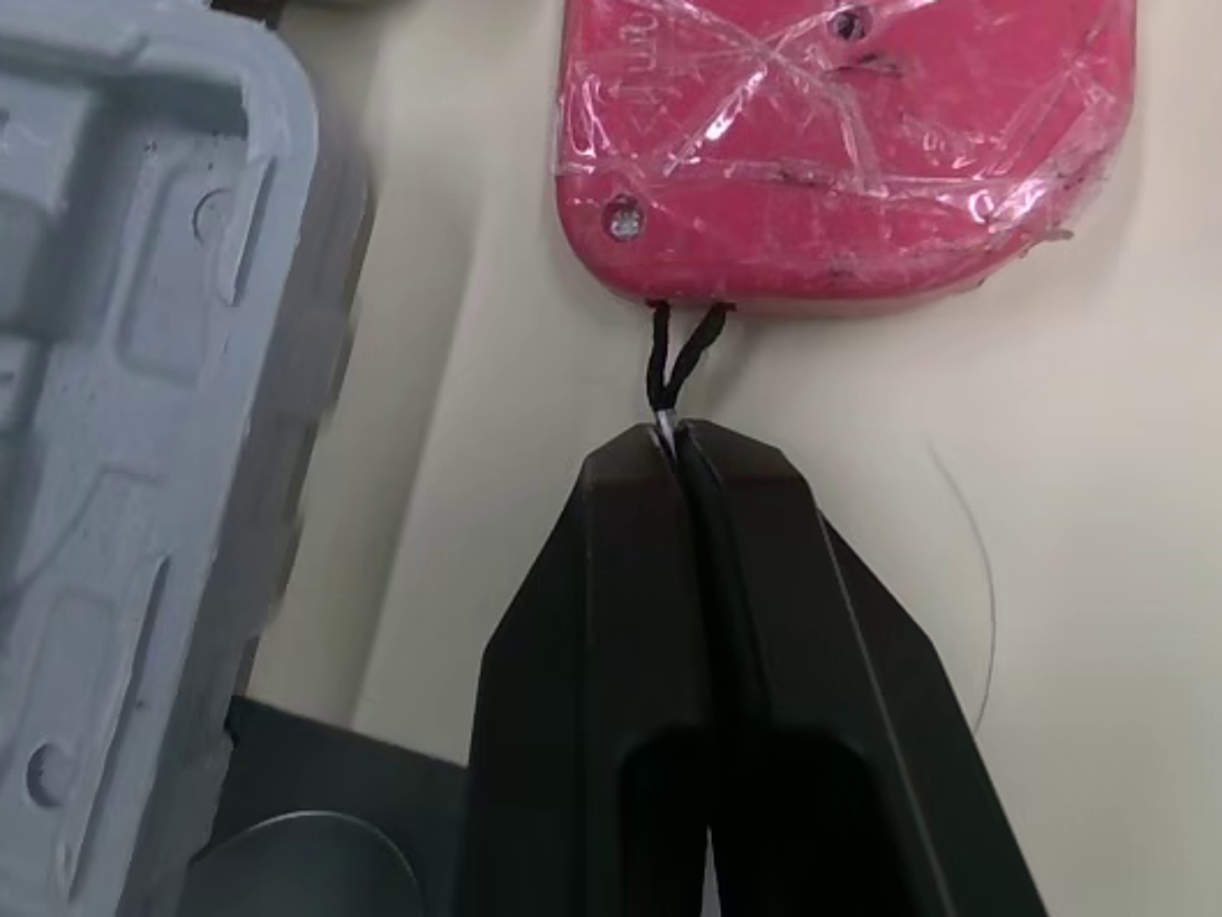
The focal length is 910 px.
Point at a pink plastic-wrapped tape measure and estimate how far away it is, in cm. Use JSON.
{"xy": [844, 61], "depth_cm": 9.1}
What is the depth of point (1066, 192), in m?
0.089
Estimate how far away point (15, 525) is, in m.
0.110
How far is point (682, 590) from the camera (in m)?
0.066
